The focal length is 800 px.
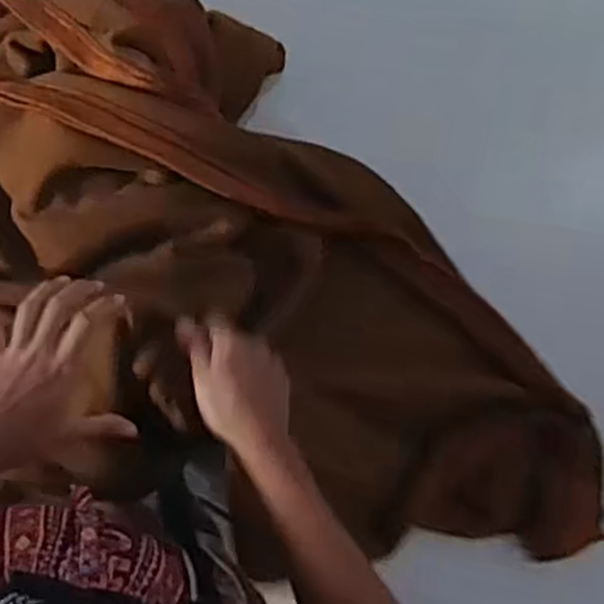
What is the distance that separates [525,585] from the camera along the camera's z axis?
1227 millimetres

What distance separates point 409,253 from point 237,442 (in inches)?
14.43

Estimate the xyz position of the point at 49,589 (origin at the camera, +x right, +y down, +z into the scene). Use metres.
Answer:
(-0.143, 0.161, 0.437)

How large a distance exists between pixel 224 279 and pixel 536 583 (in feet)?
2.52

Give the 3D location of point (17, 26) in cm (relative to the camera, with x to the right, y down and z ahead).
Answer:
(-28.0, -27.2, 74.1)

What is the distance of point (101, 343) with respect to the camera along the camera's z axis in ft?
2.05

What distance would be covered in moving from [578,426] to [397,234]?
25.3 cm

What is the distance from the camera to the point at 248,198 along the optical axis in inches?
29.48

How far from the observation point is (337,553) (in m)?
0.51

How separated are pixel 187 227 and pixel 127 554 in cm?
34.5

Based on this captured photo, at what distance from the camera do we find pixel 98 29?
0.69 m

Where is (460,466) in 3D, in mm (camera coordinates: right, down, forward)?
(144, 156, 816)

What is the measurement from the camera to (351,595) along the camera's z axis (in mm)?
492

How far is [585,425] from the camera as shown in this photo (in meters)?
0.85

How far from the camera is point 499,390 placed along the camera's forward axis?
2.730 feet

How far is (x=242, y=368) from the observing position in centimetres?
57.5

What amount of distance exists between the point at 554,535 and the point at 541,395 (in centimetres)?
13.3
